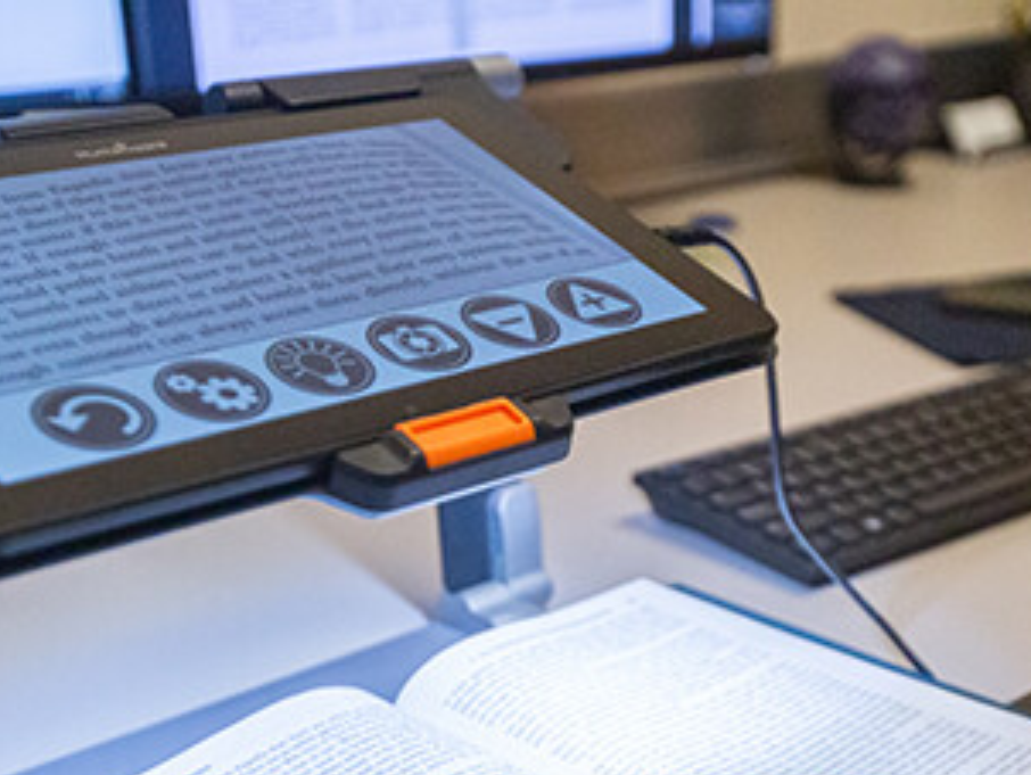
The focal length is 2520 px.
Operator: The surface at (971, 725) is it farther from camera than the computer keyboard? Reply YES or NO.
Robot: NO
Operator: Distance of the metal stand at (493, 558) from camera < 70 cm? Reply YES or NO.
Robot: NO
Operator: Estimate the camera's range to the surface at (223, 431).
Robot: About 73.6 cm from the camera.
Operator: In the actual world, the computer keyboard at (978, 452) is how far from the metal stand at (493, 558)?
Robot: Around 24.7 cm.
